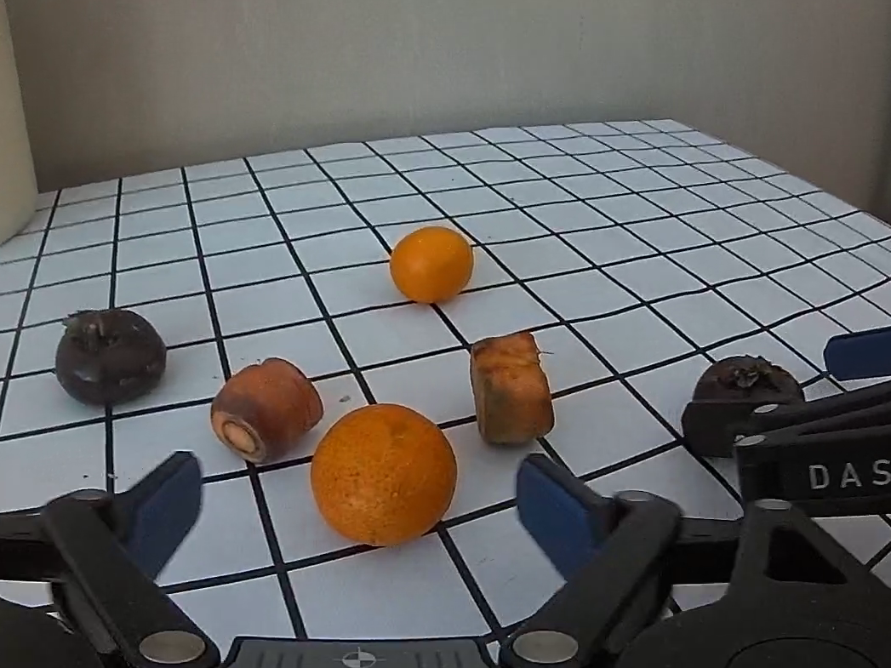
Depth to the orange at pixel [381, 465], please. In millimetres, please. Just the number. 158
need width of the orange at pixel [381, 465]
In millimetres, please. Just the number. 39
